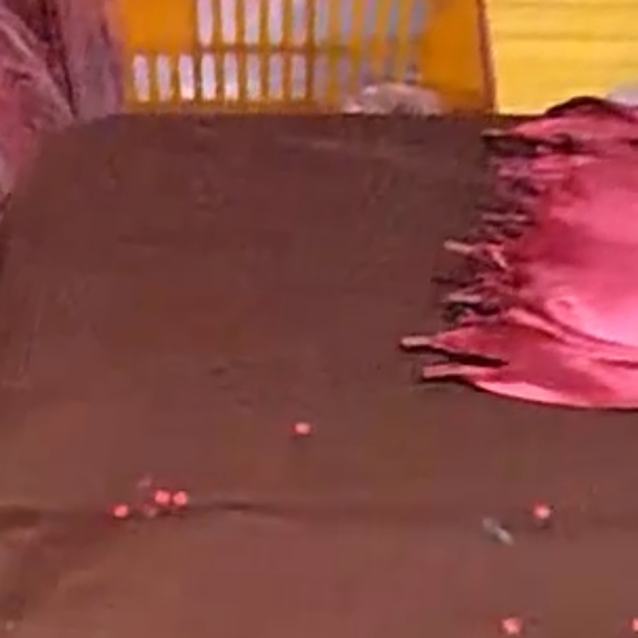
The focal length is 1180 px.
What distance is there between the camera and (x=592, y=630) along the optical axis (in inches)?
15.17

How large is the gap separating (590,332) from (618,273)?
24 mm

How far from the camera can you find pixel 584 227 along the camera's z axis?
465mm

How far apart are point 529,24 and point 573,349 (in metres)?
0.35

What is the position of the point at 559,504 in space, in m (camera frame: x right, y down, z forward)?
(0.084, 0.066, 0.419)

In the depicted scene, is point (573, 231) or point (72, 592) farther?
point (573, 231)

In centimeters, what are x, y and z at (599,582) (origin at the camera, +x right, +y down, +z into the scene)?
(9.4, 8.9, 39.8)

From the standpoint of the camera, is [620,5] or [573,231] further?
[620,5]

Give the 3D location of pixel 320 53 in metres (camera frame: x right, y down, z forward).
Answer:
(-0.001, -0.228, 1.054)

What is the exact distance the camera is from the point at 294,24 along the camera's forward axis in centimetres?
104.1

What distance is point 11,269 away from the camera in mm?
607

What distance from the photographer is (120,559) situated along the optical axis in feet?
1.30

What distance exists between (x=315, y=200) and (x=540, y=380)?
0.569 feet

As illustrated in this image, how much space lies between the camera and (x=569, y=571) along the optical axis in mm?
401

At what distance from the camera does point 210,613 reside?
38.6cm

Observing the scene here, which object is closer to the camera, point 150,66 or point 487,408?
point 487,408

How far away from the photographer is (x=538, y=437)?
440mm

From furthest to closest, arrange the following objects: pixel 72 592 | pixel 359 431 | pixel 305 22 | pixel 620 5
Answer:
pixel 305 22 > pixel 620 5 > pixel 359 431 > pixel 72 592

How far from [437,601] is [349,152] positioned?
26.2 centimetres

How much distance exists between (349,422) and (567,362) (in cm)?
8.5

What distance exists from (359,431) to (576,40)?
1.250 ft

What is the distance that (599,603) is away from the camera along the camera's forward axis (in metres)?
0.39

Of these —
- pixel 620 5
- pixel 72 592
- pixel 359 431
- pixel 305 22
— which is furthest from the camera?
pixel 305 22
